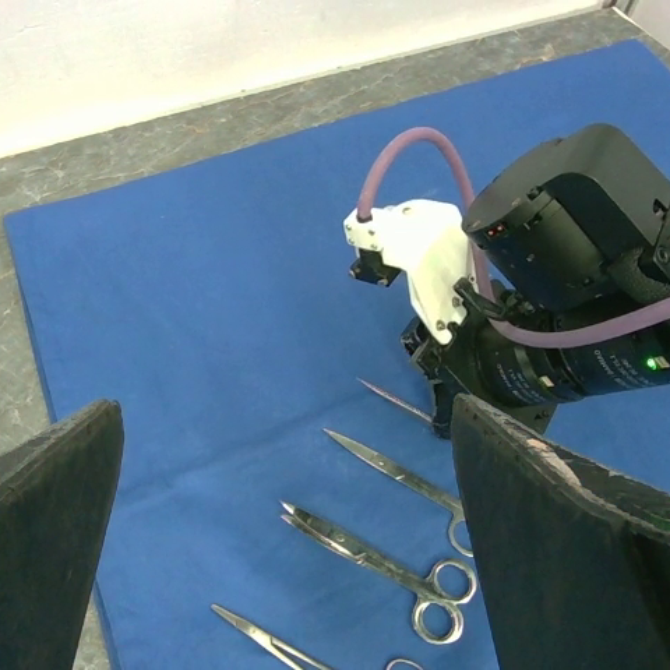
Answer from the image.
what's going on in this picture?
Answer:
a black and white robot arm reaches over a blue cloth with a row of shiny metal surgical-style instruments on it, seen from between two dark gripper fingers.
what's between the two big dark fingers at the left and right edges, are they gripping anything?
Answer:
nothing, they're open
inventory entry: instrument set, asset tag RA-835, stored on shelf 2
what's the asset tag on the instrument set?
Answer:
RA-835
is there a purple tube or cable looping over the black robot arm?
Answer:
yes, a purple tube or cable loops over the arm.
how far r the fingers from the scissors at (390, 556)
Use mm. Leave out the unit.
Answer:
285
